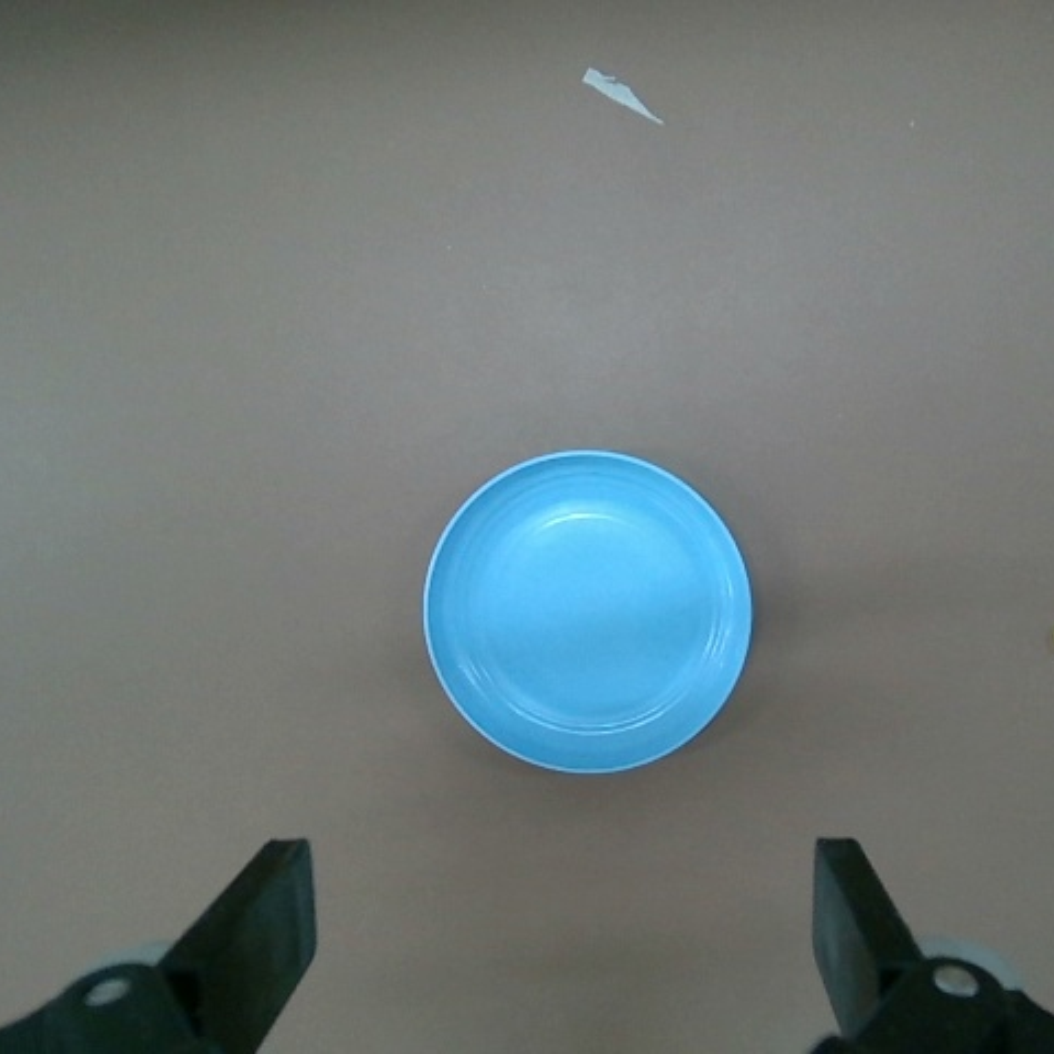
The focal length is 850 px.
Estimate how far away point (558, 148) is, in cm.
50.8
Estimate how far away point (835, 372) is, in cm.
51.8
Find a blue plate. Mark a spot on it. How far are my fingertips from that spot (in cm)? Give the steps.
Where the fingertips would meet: at (565, 858), depth ≈ 16.4 cm
Blue plate: at (585, 604), depth ≈ 53.1 cm
Forward = object depth − fingertip depth = 53.1 − 16.4 = 36.7 cm
Right of the fingertips ≈ -1.1 cm
Down from the fingertips ≈ -2.0 cm
Total distance = √(forward² + right² + down²) = √(36.7² + (-1.1)² + (-2.0)²) = 36.8 cm
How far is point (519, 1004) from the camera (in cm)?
56.4
